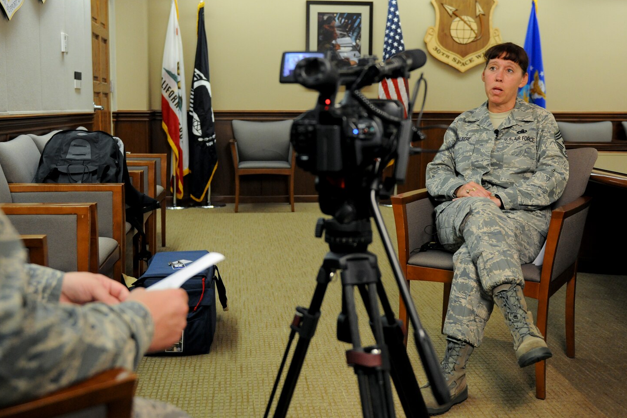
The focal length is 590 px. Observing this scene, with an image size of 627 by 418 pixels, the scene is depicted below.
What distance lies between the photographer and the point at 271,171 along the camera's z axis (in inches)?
215

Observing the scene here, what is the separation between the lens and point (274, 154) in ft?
19.3

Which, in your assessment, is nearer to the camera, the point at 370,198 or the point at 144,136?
the point at 370,198

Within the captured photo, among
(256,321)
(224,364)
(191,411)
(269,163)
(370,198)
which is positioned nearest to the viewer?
(370,198)

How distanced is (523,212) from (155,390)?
1523mm

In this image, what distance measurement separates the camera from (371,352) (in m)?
1.05

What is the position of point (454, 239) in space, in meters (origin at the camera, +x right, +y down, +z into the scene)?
(0.53, 0.11, 2.24)

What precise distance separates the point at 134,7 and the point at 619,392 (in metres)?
5.11

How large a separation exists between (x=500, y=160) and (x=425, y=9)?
4.11 meters

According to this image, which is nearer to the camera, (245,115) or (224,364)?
(224,364)

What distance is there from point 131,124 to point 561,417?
4.81 m

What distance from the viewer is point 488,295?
2.05 meters

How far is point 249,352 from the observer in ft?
7.98

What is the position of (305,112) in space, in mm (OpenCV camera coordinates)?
(-14, -169, 1025)

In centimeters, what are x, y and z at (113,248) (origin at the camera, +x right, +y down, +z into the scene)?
(-84, 17, 246)

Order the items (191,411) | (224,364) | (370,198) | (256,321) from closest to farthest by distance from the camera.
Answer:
(370,198) < (191,411) < (224,364) < (256,321)

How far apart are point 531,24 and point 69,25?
14.3ft

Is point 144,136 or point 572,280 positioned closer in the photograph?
point 572,280

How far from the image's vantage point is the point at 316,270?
11.8 feet

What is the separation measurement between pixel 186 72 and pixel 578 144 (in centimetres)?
397

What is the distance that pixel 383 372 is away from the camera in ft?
3.48

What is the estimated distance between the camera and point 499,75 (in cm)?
251

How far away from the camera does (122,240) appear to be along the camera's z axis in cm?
261
